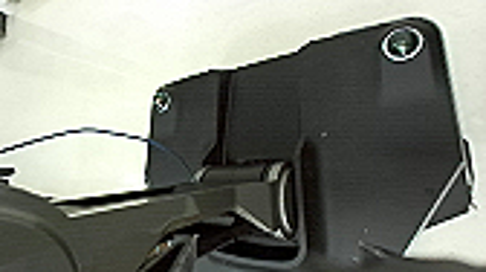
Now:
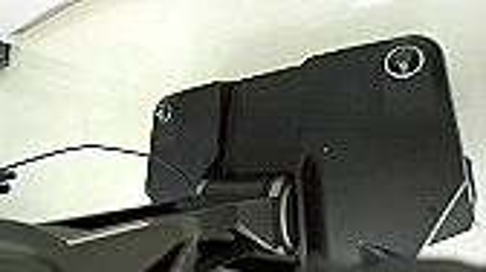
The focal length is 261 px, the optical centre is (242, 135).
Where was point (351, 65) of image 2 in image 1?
[349, 48]
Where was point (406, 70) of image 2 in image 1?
[404, 53]
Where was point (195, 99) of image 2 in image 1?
[192, 88]
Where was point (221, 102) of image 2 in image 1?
[219, 90]
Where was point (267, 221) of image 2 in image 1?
[265, 204]
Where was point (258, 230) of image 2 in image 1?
[257, 212]
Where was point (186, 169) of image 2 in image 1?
[186, 155]
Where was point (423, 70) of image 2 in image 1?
[421, 53]
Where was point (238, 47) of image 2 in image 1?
[236, 35]
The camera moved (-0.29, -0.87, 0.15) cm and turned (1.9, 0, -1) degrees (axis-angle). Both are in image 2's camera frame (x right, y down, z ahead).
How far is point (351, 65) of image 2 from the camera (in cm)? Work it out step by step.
In image 1: (349, 48)
Lens distortion: small
With the camera's turn undone = (349, 48) rotated by (-1.9, 0, 1) degrees = (349, 59)
Shift in y = 59 - 65 = -6 px, too small to triangulate
Estimated depth ≈ 45.7 cm
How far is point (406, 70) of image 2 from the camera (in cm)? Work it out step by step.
In image 1: (404, 53)
Lens distortion: small
With the camera's turn undone = (404, 53) rotated by (-1.9, 0, 1) degrees = (404, 65)
Shift in y = 65 - 70 = -5 px, too small to triangulate
Estimated depth ≈ 41.3 cm
